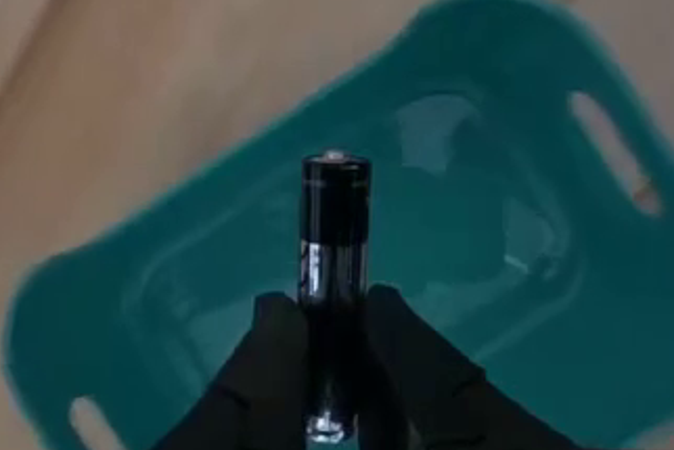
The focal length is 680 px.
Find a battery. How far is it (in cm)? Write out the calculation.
Pixel: (333, 176)
Edge pixels: (324, 442), (337, 152)
Apparent size = sqrt((337 - 324)^2 + (442 - 152)^2) = 290 px
Real size: about 4.0 cm
Depth = focal length * real size / apparent size = 680 * 4.0 / 290 = 9.4 cm
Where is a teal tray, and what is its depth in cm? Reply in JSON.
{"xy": [576, 287], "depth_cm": 19.2}
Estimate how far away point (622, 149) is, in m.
0.157
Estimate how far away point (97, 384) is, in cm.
18.9
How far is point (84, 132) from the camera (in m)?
0.218
